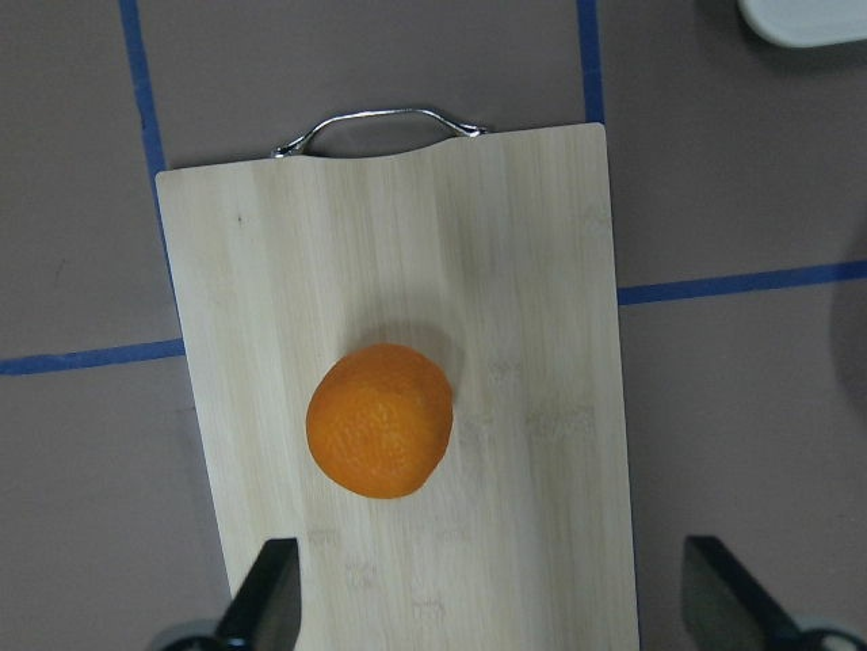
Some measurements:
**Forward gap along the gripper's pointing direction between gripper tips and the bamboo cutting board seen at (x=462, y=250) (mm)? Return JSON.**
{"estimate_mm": 192}

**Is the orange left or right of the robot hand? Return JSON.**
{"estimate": "left"}

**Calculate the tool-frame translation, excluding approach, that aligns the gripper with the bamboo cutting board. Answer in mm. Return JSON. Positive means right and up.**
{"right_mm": 0, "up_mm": 79}

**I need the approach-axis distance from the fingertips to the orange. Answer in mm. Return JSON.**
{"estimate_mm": 126}

